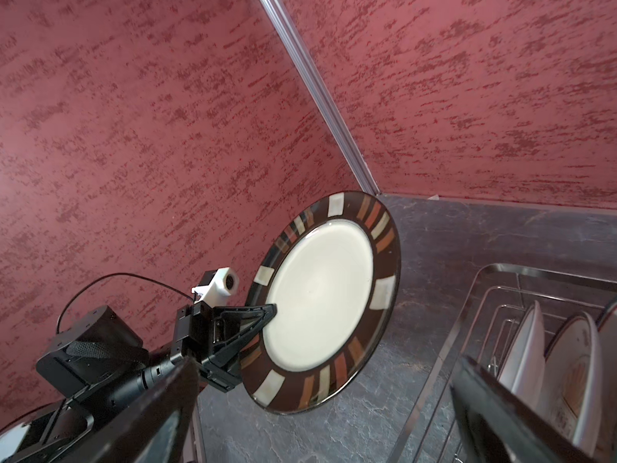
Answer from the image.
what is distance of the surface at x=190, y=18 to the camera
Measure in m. 0.561m
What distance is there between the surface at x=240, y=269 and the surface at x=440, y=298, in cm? 48.5cm
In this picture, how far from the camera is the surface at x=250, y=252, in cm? 70.8cm
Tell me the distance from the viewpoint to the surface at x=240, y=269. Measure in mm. 704mm
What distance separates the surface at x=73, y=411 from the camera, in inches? 11.6in
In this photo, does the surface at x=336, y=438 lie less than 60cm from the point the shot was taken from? Yes
